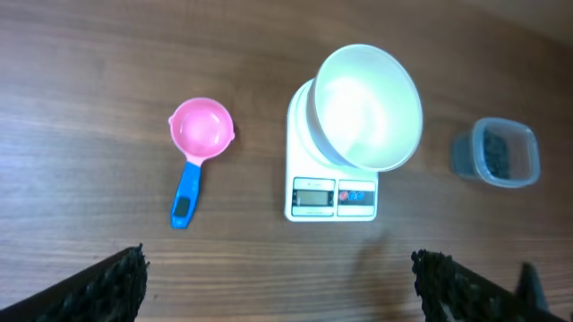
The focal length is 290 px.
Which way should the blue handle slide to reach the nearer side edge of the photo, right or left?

left

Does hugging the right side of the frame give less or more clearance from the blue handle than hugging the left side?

more

